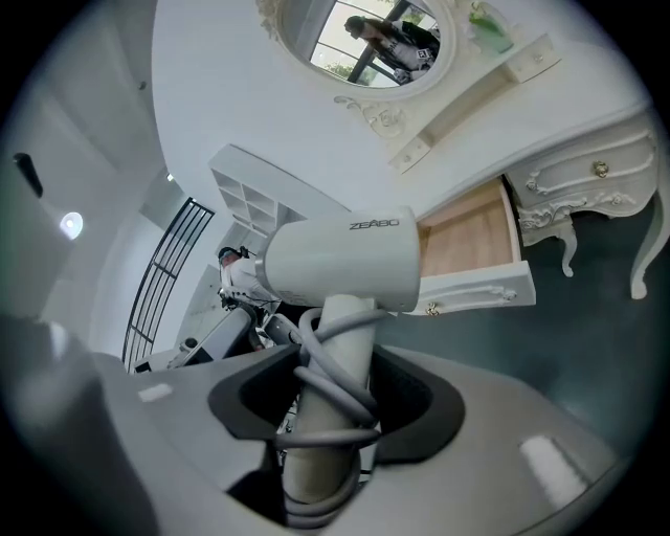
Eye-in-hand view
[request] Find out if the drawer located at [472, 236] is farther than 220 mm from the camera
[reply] yep
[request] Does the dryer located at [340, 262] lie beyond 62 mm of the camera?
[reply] yep
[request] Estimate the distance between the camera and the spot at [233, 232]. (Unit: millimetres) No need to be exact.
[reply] The spot at [233, 232] sits about 2801 mm away.
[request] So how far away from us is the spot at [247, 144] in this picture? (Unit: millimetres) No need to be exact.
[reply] The depth is 846 mm.
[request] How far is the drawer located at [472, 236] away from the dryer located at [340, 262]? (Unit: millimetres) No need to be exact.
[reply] Looks like 414 mm.
